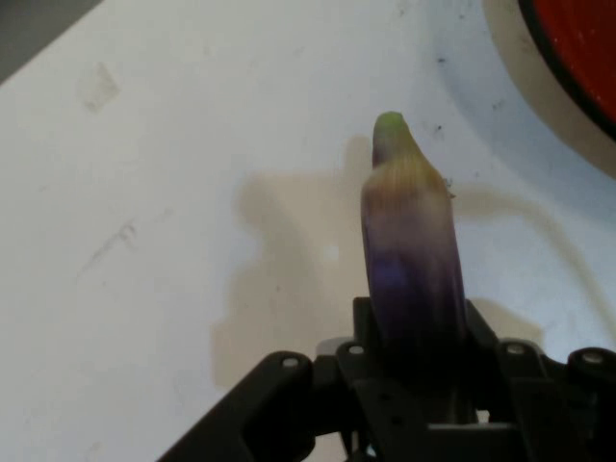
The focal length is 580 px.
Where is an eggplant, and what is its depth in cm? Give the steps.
Pixel: (412, 260)
Edge pixels: (363, 241), (453, 228)
Apparent span = √((453 − 363)² + (241 − 228)²) = 91 px
Real span ≈ 2.4 cm
Depth = focal length × real span / apparent span = 580 × 2.4 / 91 = 15.3 cm
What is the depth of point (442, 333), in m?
0.150
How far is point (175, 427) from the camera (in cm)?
26.6
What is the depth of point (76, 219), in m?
0.287
